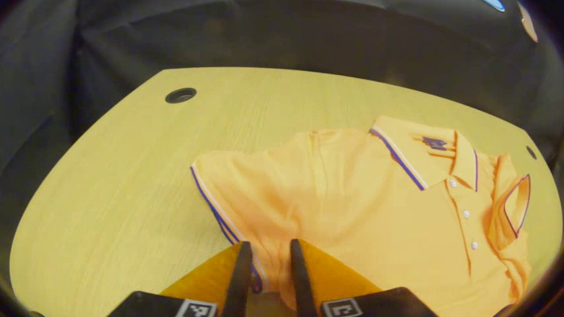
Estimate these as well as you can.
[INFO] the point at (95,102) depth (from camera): 55.7 cm
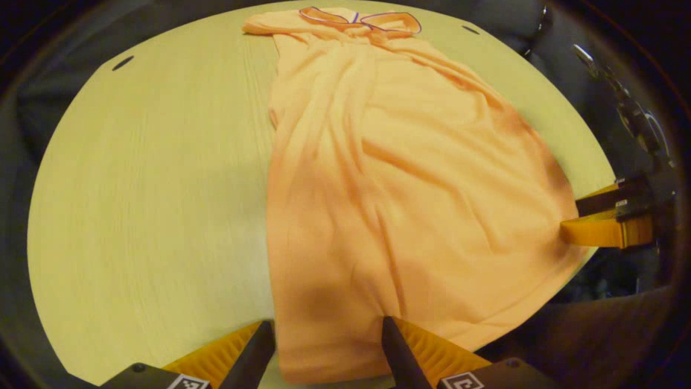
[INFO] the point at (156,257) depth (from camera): 13.5 cm
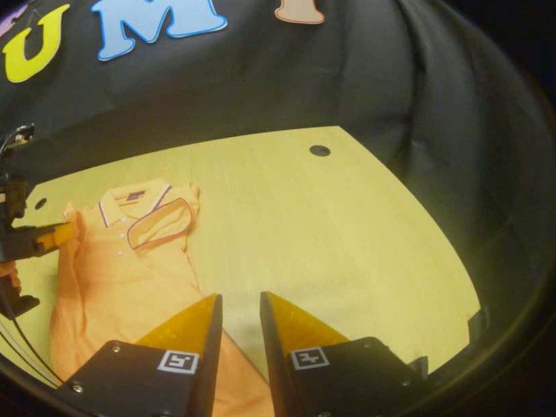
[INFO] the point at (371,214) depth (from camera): 36.5 cm
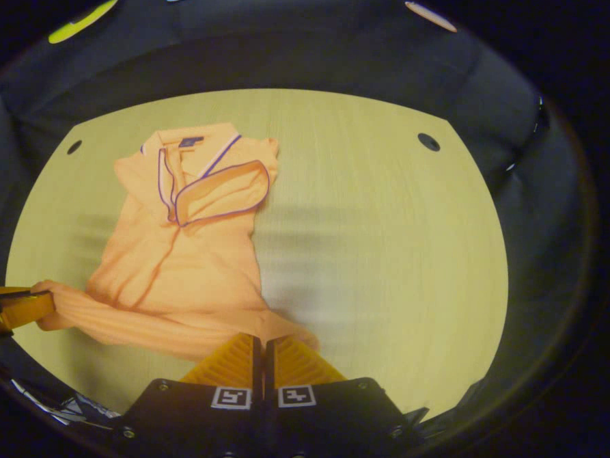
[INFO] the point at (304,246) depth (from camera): 25.0 cm
